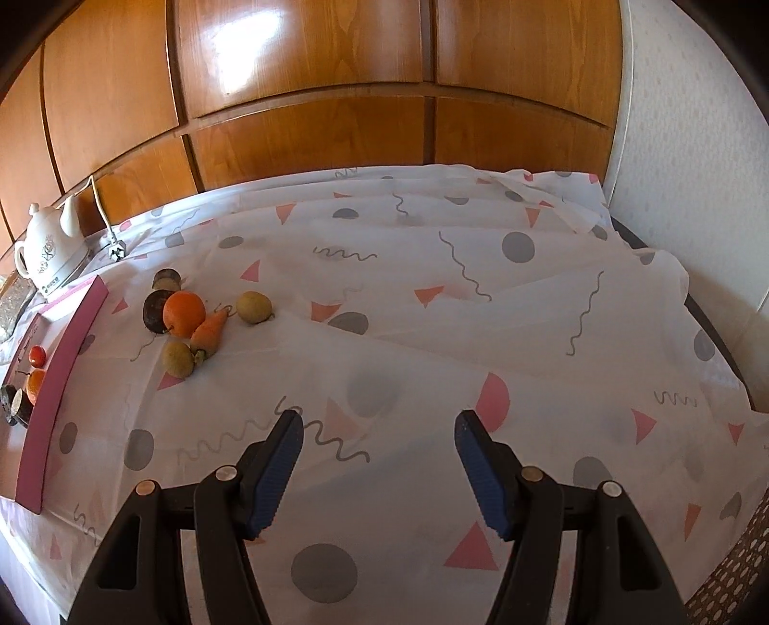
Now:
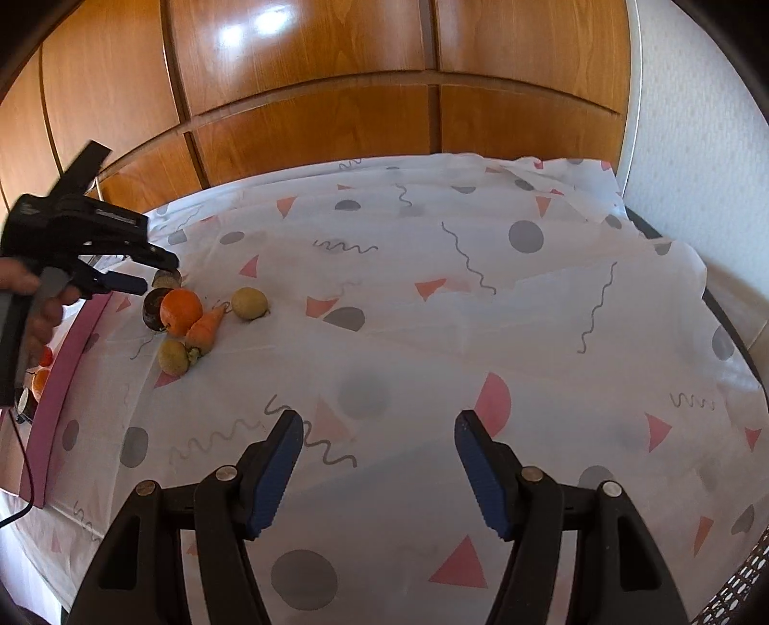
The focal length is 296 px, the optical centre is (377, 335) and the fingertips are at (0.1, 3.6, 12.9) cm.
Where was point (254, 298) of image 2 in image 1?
[259, 302]
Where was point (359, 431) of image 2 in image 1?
[370, 428]
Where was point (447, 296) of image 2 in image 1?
[446, 303]
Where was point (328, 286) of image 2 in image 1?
[330, 292]
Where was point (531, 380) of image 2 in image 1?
[526, 379]
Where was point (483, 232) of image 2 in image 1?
[478, 242]
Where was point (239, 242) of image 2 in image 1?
[238, 246]
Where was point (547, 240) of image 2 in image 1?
[538, 250]
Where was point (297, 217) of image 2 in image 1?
[296, 224]
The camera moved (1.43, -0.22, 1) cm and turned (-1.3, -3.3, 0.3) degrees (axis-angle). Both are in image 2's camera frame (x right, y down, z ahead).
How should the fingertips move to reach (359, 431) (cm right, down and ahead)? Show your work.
Match in image 1: (370, 428)
Lens distortion: small
Corrected for the turn = (370, 428) rotated by (1.3, 3.3, -0.3) degrees = (388, 421)
Shift in x = 388 - 359 = 29 px
Pixels from centre = 388 - 377 = 11 px
Depth = (focal length * move right - pixels from centre * move ahead) / shift = (296 * 1.43 - 11 * 1) / 29 = (423.28 - 11) / 29 = 412.28 / 29 = 14.2 cm
Right of the camera: about -0.9 cm
Down from the camera: about 4.8 cm
Offset = (right, down, depth) - fingertips = (-0.9, 4.8, 14.2) - (0.1, 3.6, 12.9) = (-1.0, 1.2, 1.3) cm
Between the fingers? maybe
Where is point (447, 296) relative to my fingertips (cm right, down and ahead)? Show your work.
Match in image 1: (446, 303)
Lens distortion: small
Corrected for the turn = (446, 303) rotated by (1.3, 3.3, -0.3) degrees = (464, 295)
Shift in x = 464 - 447 = 17 px
Pixels from centre = 464 - 377 = 87 px
Depth = (focal length * move right - pixels from centre * move ahead) / shift = (296 * 1.43 - 87 * 1) / 17 = (423.28 - 87) / 17 = 336.28 / 17 = 19.8 cm
Right of the camera = (x - centre x) * depth / focal length = (447 - 377) * 19.8 / 296 = 4.7 cm
Down from the camera = (y - centre y) * depth / focal length = (296 - 335) * 19.8 / 296 = -2.6 cm
Offset = (right, down, depth) - fingertips = (4.7, -2.6, 19.8) - (0.1, 3.6, 12.9) = (4.6, -6.2, 6.9) cm
Between the fingers? no
